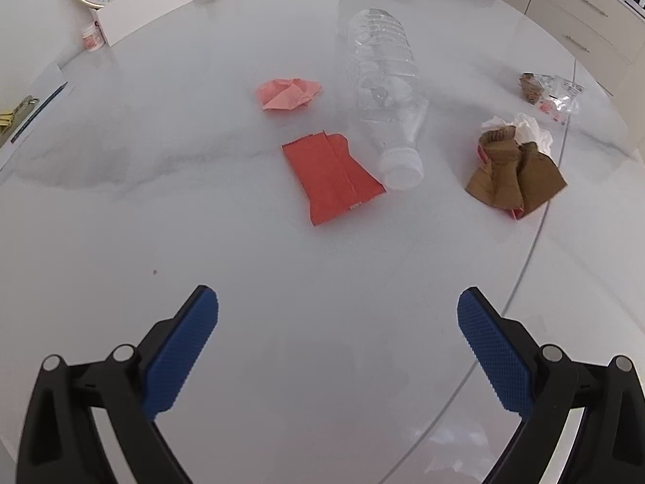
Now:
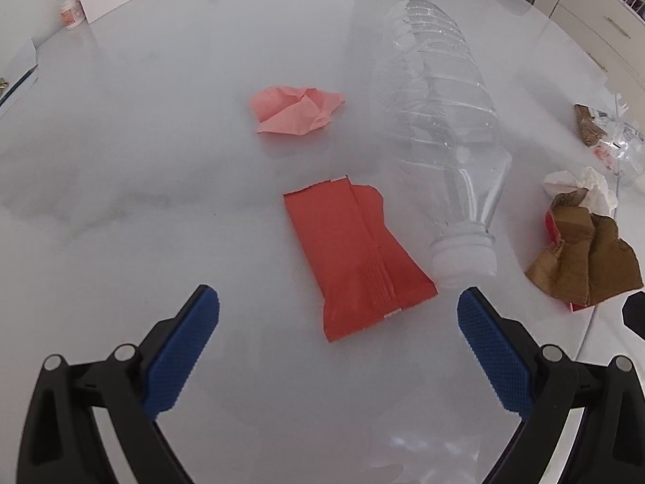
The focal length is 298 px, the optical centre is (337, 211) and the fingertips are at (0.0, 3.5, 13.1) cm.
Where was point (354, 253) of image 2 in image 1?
[328, 170]
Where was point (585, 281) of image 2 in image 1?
[517, 190]
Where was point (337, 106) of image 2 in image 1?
[317, 91]
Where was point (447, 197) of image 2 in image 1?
[387, 132]
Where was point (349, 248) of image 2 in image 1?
[325, 168]
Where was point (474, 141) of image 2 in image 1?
[406, 98]
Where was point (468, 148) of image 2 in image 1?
[403, 102]
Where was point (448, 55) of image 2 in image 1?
[391, 44]
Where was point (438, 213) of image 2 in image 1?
[381, 141]
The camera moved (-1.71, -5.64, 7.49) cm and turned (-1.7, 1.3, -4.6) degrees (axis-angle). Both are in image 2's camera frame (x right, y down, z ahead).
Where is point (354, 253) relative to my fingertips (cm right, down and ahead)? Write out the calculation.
Match in image 1: (328, 170)
Lens distortion: small
Corrected for the turn = (328, 170) rotated by (1.7, -1.3, 4.6) degrees = (325, 160)
Parallax in y = 160 − 253 = -93 px
Pixels from centre = 160 − 211 = -51 px
Depth = (focal length × move down − pixels from centre × move ahead) ÷ parallax = (298 × (-5.64) − (-51) × 7.49) ÷ (-93) = (-1680.72 − (-381.99)) ÷ (-93) = -1298.73 ÷ (-93) = 14.0 cm
Right of the camera = (x − centre x) × depth ÷ focal length = (354 − 337) × 14.0 ÷ 298 = 0.8 cm
Down from the camera = (y − centre y) × depth ÷ focal length = (253 − 211) × 14.0 ÷ 298 = 2.0 cm
Offset = (right, down, depth) − fingertips = (0.8, 2.0, 14.0) − (0.0, 3.5, 13.1) = (0.8, -1.5, 0.9) cm
Between the fingers? maybe
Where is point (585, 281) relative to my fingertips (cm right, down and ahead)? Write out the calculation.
Match in image 1: (517, 190)
Lens distortion: too large to triangulate
Estimated depth ≈ 13.9 cm
Right of the camera ≈ 16.1 cm
Down from the camera ≈ 4.6 cm
Offset = (right, down, depth) − fingertips = (16.1, 4.6, 13.9) − (0.0, 3.5, 13.1) = (16.1, 1.1, 0.8) cm
Between the fingers? no
